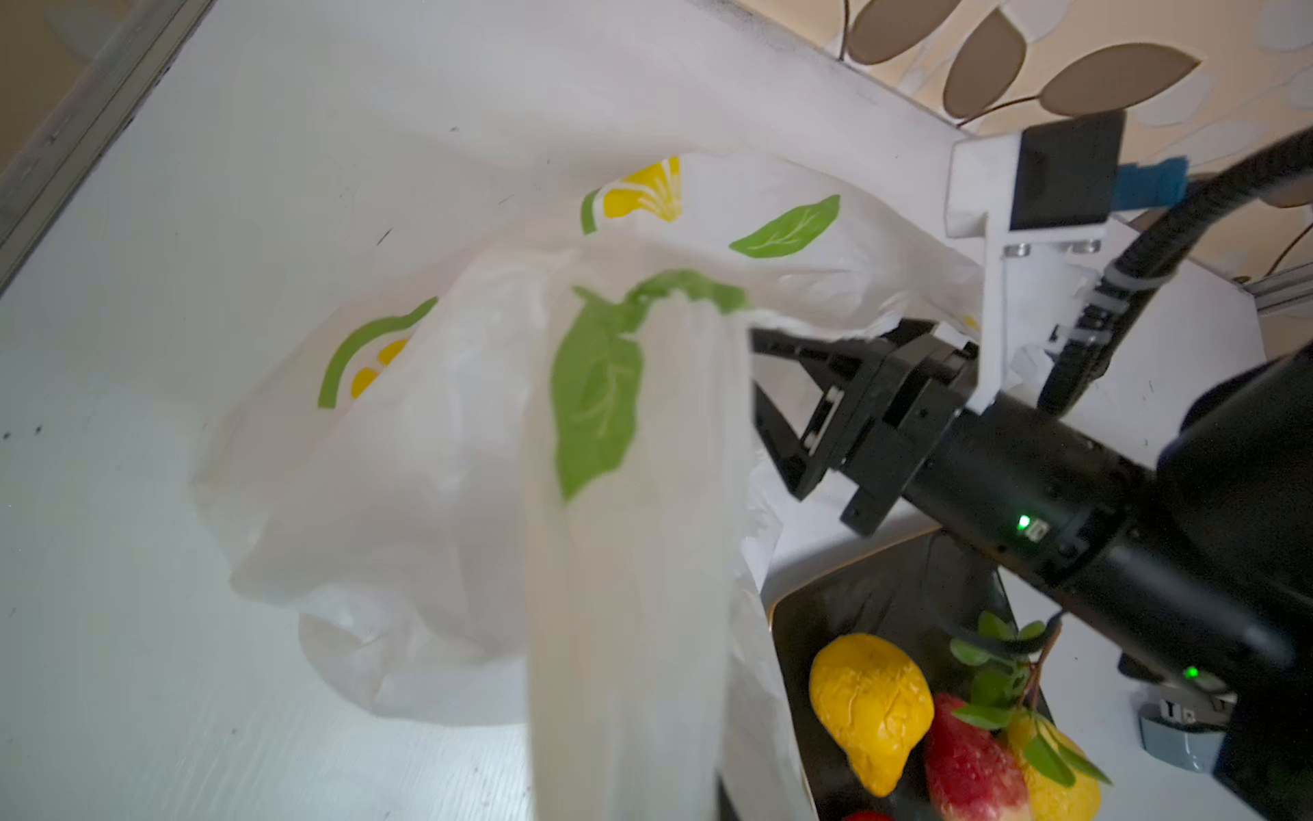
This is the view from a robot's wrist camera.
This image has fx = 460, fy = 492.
Question: How wide do my fingers need to spread to hold the dented yellow lemon near column 872, row 702 (m)?
Answer: 0.061 m

Question: How much distance separates the camera from the dented yellow lemon near column 872, row 702 (m)?
Answer: 0.249 m

